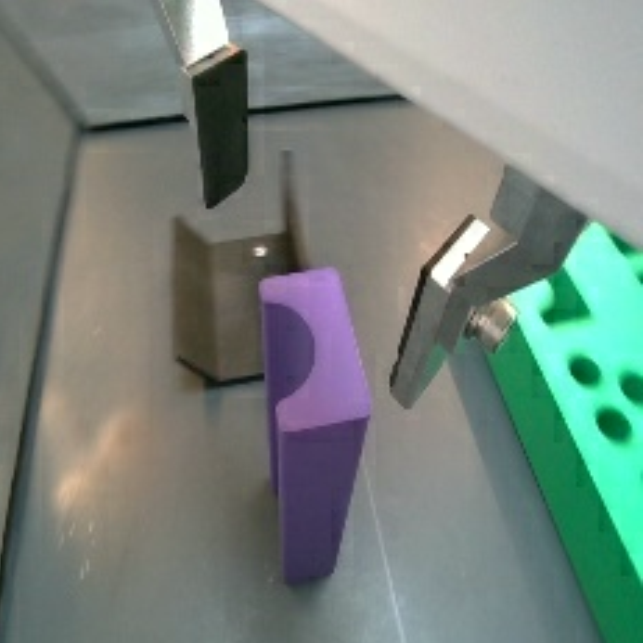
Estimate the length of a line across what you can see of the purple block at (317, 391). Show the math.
True size ≈ 15.1 cm
Edge pixels: (310, 272), (328, 572)
Size in pixels = sqrt((328 - 310)^2 + (572 - 272)^2) = 301 px
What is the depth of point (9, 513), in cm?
30.2
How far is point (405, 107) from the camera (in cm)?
52.7
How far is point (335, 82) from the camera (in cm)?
52.0
